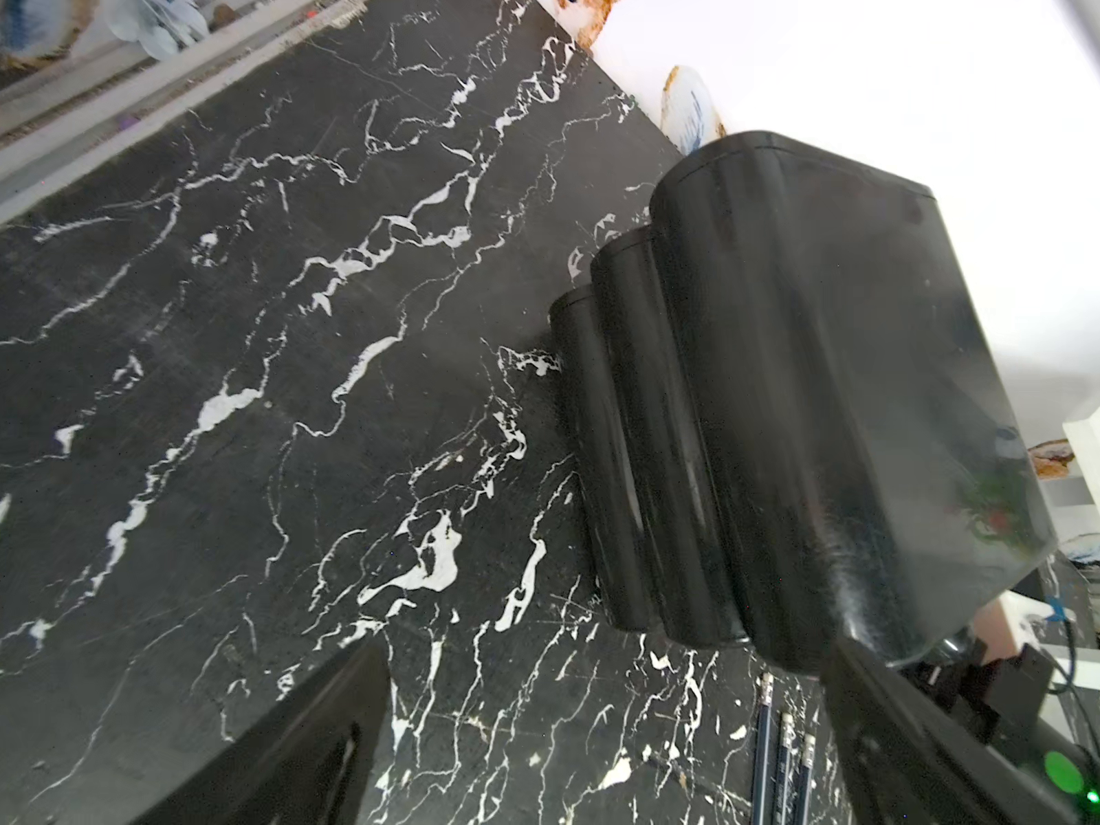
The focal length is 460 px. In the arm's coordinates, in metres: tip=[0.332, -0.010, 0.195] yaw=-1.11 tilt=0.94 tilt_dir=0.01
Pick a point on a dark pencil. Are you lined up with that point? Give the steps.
Dark pencil: at (757, 788)
Going straight down, the gripper lands at: (431, 616)
Error right in the picture ≈ 0.222 m
Error up in the picture ≈ -0.108 m
Picture right, in the arm's axes = (cos(yaw), sin(yaw)) = (cos(-1.11), sin(-1.11)) = (0.445, -0.896)
Picture up, in the arm's axes = (-sin(yaw), cos(yaw)) = (0.896, 0.445)
Move = error right × picture right + error up × picture up = 0.222 × (0.445, -0.896) + (-0.108) × (0.896, 0.445) = (0.002, -0.247) m
New position = tip + move = (0.332, -0.010) + (0.002, -0.247) = (0.334, -0.257) m
Length of the move = √(0.002² + (-0.247)²) = 0.247 m
Lined up (within 0.02 m)? 0.247 ≥ 0.02, so no
